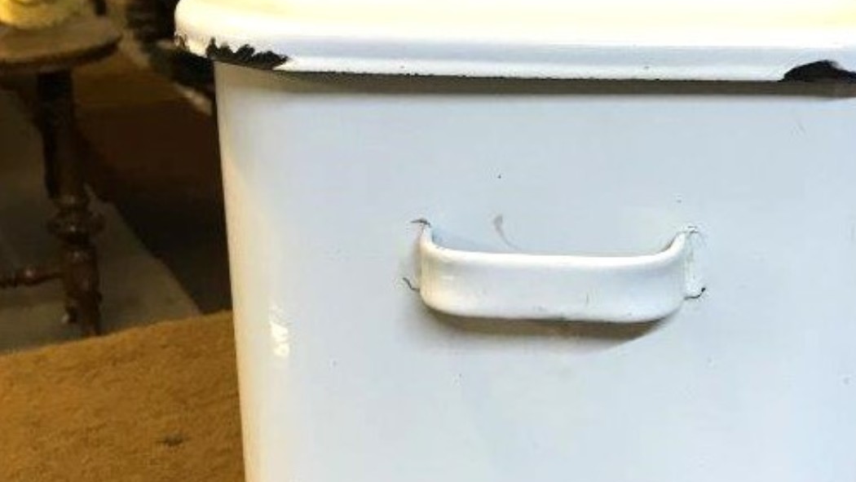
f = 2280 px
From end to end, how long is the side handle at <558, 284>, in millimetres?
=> It measures roughly 87 millimetres.
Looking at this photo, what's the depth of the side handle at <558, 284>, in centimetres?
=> Estimated at 70.5 centimetres.
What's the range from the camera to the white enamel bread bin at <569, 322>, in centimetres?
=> The depth is 71.3 centimetres.
